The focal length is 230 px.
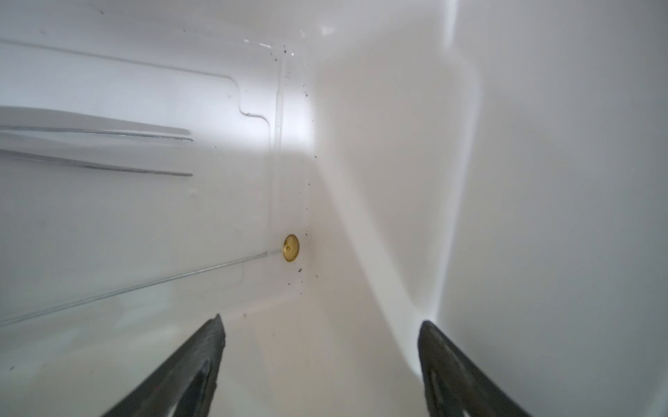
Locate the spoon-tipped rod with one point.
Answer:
(144, 285)

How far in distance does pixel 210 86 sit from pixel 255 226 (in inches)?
3.59

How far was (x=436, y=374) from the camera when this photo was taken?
0.086m

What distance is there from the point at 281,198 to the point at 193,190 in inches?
2.33

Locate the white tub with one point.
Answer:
[541, 181]

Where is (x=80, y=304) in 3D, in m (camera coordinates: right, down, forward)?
(-0.140, 0.057, 0.136)

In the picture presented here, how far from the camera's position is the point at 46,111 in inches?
4.44

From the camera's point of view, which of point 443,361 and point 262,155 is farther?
point 262,155

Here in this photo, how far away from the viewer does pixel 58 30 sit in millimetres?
108

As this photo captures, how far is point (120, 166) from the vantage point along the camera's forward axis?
0.428ft

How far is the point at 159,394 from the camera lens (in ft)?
0.202

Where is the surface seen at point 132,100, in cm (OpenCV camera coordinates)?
(-10.2, -5.1, 12.7)

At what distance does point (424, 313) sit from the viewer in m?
0.103

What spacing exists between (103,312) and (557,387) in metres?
0.215

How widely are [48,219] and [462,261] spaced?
198mm

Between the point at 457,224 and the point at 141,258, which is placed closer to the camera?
the point at 457,224

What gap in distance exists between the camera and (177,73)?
13.3cm

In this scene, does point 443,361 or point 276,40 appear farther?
point 276,40

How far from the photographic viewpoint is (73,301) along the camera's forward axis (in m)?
0.134
